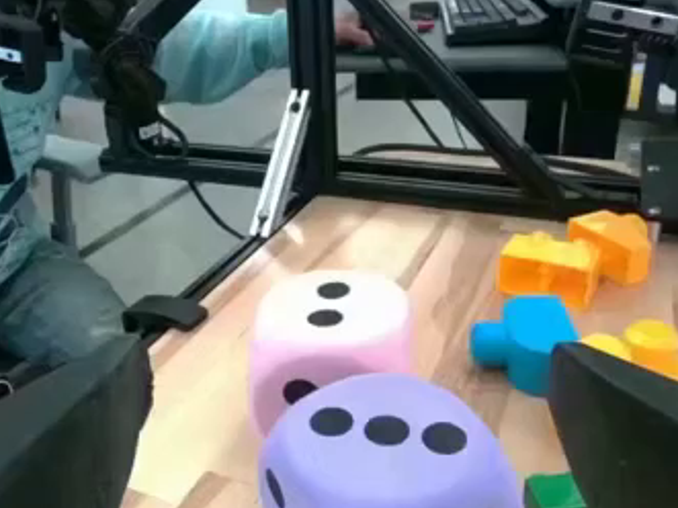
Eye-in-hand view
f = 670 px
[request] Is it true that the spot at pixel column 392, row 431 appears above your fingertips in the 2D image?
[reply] no
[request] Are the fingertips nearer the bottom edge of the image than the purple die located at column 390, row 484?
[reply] no
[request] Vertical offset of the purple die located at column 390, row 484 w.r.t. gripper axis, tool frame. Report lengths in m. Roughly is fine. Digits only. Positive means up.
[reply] -0.10
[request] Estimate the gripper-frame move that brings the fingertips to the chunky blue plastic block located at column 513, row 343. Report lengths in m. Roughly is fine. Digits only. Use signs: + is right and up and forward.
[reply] 0.12, -0.13, 0.24
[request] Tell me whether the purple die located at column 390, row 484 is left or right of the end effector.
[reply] right
